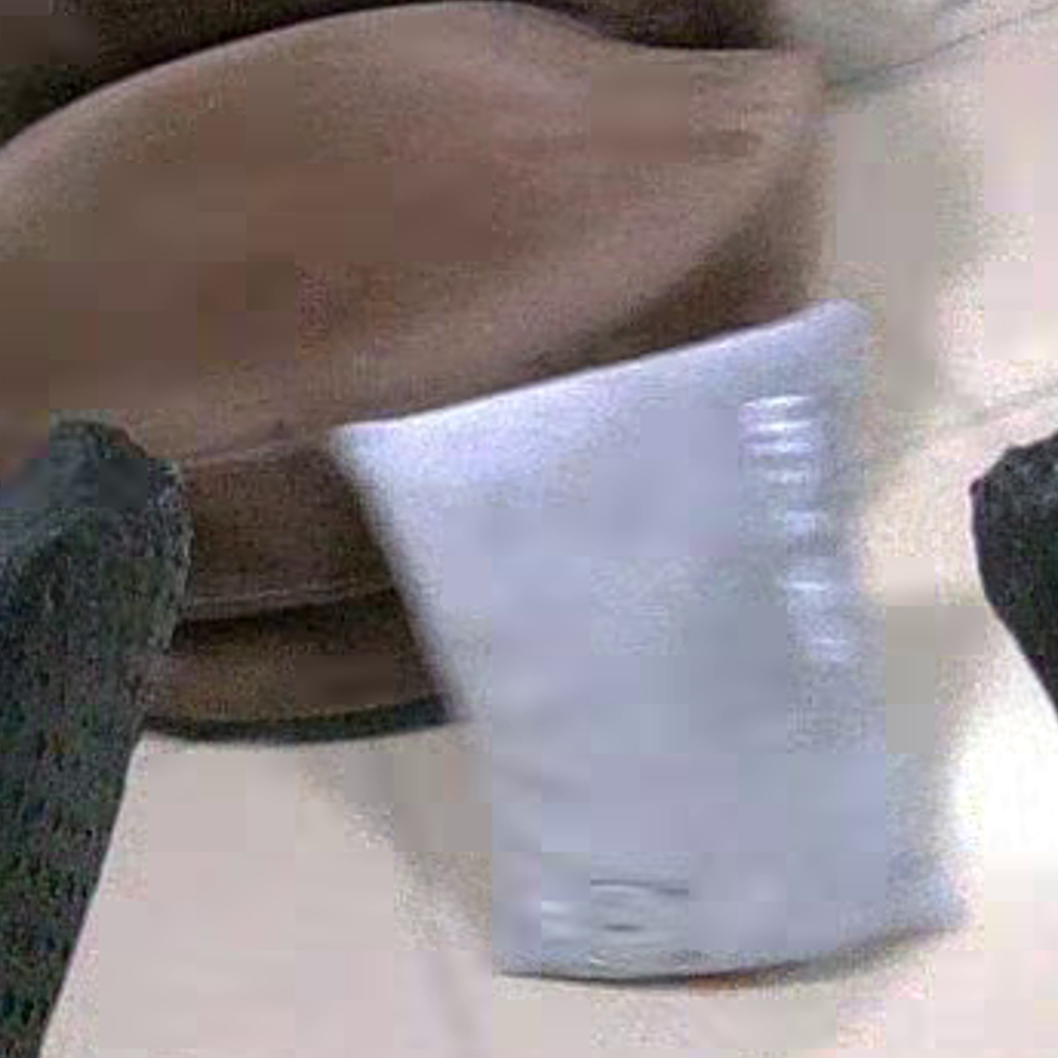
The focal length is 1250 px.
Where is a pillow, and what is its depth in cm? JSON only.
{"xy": [665, 644], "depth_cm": 65.9}
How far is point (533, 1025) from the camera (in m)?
0.777
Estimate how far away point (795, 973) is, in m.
0.759
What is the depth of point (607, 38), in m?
0.923
